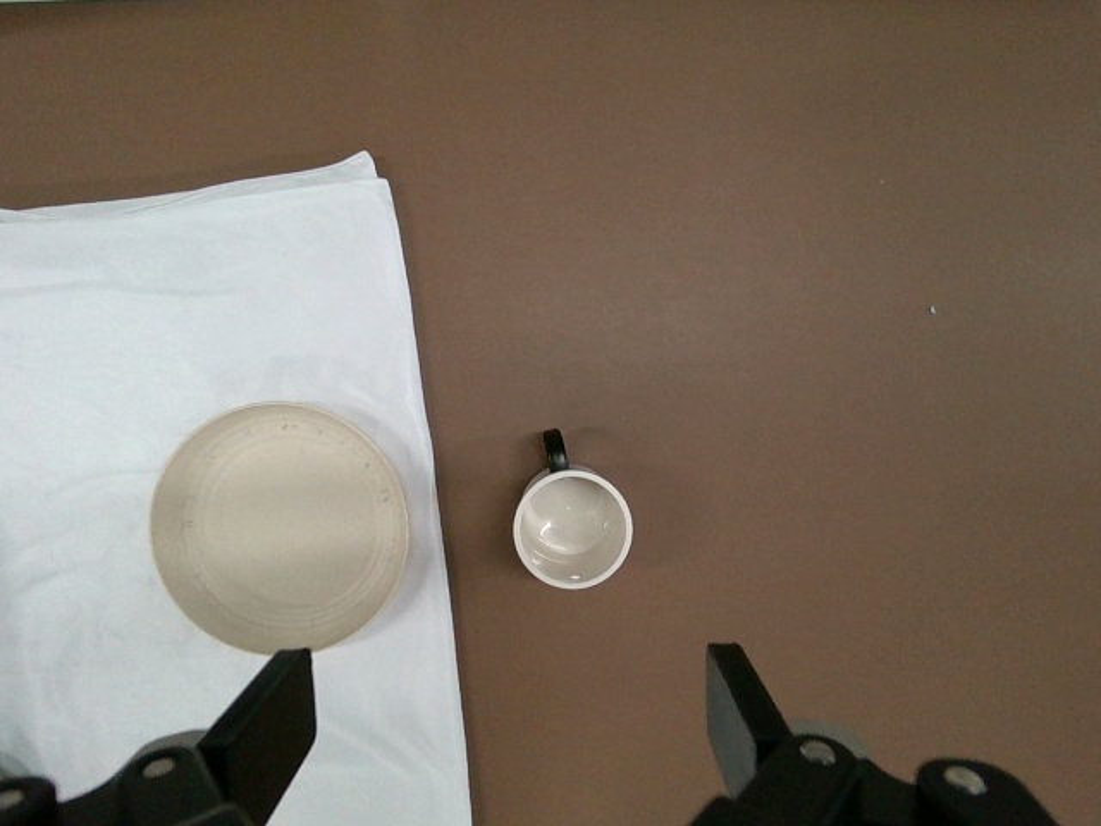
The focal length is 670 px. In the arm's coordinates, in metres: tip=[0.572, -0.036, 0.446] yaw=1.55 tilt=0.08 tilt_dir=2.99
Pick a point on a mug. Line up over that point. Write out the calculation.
Mug: pixel (572, 525)
Going straight down, the gripper lands at: (533, 462)
Offset right in the image ≈ 0.033 m
Offset up in the image ≈ -0.057 m
Image right, in the arm's axes = (cos(yaw), sin(yaw)) = (cos(1.55), sin(1.55)) = (0.021, 1.000)
Image up, in the arm's axes = (-sin(yaw), cos(yaw)) = (-1.000, 0.021)
Move = offset right * image right + offset up * image up = 0.033 * (0.021, 1.000) + (-0.057) * (-1.000, 0.021) = (0.058, 0.032) m
Target = tip + move = (0.572, -0.036) + (0.058, 0.032) = (0.630, -0.004) m
Distance to move = sqrt(0.058^2 + 0.032^2) = 0.066 m
Lined up before moving (within 0.02 m)? 0.066 >= 0.02, so no
